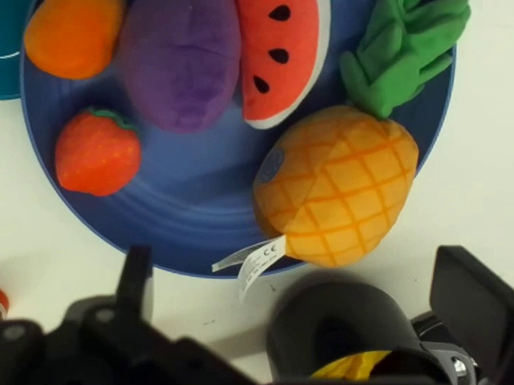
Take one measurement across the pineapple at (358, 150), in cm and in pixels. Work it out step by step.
Physical size ≈ 16.5 cm
Edge pixels: (286, 251), (466, 0)
Size in pixels = √((466 - 286)² + (251 - 0)²) = 309 px
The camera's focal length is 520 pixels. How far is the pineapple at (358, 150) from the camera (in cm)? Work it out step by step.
Depth = focal length × physical size / size in pixels = 520 × 16.5 / 309 = 27.8 cm
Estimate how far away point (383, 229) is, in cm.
30.0
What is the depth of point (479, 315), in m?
0.13
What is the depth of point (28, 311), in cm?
39.9
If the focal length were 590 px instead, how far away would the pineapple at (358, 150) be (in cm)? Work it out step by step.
Depth = focal length × physical size / size in pixels = 590 × 16.5 / 309 = 31.5 cm
